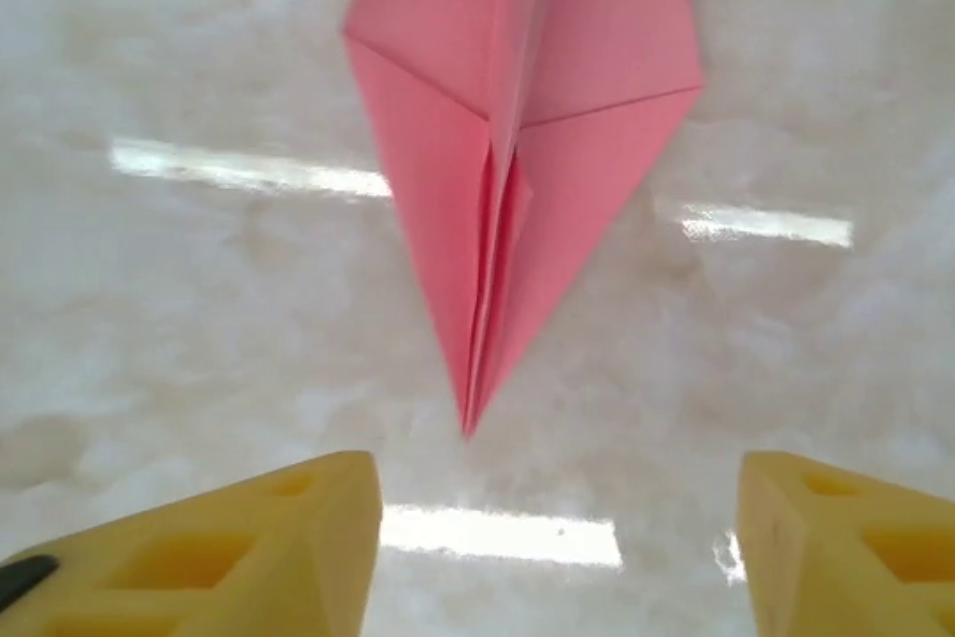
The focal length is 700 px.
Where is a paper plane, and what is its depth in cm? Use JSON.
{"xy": [520, 105], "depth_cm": 20.6}
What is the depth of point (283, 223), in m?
0.21
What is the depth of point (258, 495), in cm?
7.6
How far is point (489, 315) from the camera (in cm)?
21.6
